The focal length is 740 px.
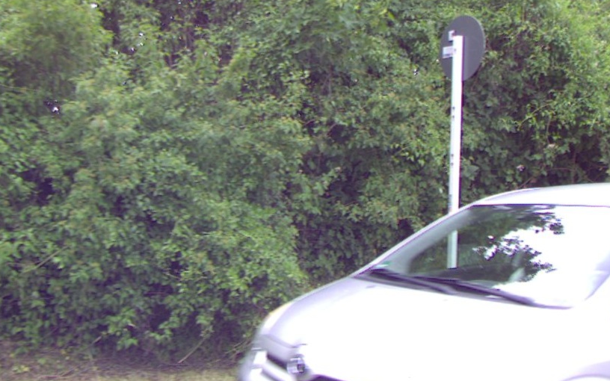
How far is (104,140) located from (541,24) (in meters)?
5.79

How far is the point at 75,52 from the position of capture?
641cm

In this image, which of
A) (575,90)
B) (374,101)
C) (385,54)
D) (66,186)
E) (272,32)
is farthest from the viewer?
(575,90)

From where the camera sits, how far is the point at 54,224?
574cm

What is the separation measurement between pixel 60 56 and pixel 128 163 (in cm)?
151

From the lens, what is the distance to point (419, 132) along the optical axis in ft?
27.4

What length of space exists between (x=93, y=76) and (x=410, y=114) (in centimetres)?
355

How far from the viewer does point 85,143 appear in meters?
5.60

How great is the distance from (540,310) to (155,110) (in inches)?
149

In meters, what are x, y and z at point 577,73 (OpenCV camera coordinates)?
(3.07, -1.30, 9.29)

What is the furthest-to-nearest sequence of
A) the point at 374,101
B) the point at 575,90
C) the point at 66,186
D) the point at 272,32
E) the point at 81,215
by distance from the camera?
the point at 575,90
the point at 374,101
the point at 272,32
the point at 66,186
the point at 81,215

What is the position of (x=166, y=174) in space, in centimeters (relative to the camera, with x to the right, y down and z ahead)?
(-113, -13, 593)

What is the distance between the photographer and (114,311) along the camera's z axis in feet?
19.1

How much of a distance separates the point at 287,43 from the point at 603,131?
15.2 feet

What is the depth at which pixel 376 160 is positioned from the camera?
8756mm

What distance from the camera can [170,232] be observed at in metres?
6.05

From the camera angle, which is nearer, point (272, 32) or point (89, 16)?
point (89, 16)

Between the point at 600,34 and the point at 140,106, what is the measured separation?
23.0ft

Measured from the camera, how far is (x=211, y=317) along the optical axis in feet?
22.1

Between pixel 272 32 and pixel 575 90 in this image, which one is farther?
pixel 575 90

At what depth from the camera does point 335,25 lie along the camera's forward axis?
7.54 m

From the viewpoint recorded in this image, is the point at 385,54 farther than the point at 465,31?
Yes

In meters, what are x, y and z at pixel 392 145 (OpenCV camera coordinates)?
(1.03, -0.53, 9.42)
